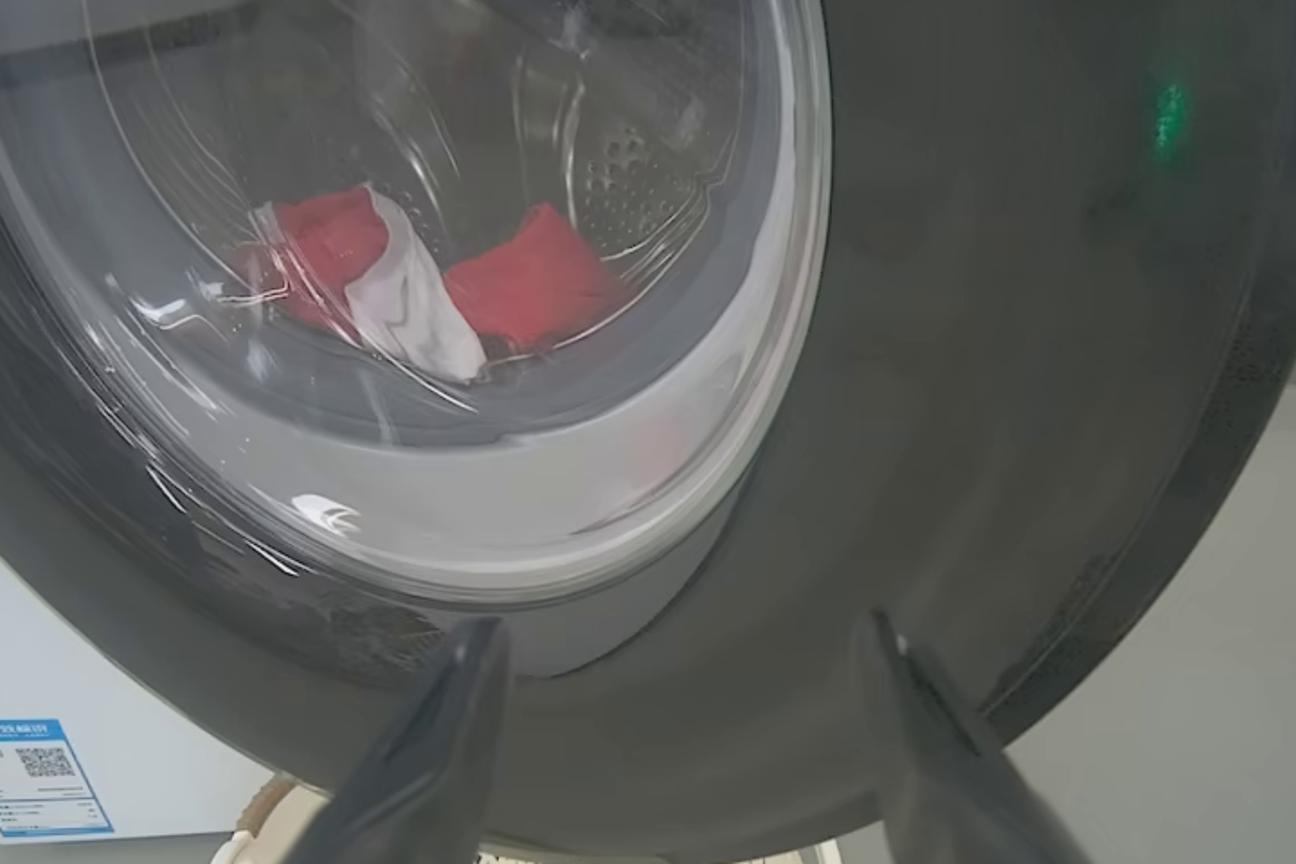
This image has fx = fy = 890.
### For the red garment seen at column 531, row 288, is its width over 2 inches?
Yes.

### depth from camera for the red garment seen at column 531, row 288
The camera is 0.458 meters from the red garment seen at column 531, row 288.

